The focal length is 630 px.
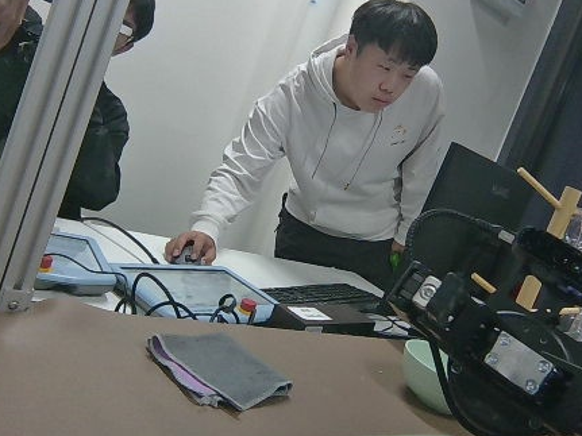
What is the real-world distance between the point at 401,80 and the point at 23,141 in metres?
1.005

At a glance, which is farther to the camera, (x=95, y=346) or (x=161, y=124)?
(x=161, y=124)

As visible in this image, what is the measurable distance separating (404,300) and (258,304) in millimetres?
837

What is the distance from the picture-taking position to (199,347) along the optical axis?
72.1cm

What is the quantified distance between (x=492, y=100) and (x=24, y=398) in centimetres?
282.0

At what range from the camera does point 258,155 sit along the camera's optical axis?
170.9cm

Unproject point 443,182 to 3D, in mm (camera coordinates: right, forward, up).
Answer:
(254, 1039, 59)

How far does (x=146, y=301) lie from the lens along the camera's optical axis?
1.035m

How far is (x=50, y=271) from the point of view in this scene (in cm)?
98.8

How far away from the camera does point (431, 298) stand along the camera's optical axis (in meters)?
0.369

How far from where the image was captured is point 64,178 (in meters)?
0.647

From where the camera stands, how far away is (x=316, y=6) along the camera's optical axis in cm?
263.9

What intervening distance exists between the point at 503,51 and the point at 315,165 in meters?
1.578

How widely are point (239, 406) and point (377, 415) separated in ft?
0.641

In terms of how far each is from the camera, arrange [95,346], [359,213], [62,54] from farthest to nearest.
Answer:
1. [359,213]
2. [95,346]
3. [62,54]

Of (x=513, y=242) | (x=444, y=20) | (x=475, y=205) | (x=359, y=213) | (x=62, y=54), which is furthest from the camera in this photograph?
(x=444, y=20)

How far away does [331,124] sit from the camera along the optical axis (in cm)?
173.7

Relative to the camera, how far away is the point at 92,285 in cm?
102.6

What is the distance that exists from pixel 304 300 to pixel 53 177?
806 mm

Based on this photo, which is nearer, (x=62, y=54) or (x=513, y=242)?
(x=513, y=242)

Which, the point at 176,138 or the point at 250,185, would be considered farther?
the point at 176,138

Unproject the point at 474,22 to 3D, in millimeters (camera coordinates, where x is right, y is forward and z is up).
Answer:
(812, 2728, 866)

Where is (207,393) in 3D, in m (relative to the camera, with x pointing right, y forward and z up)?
(-0.083, 0.633, -0.174)
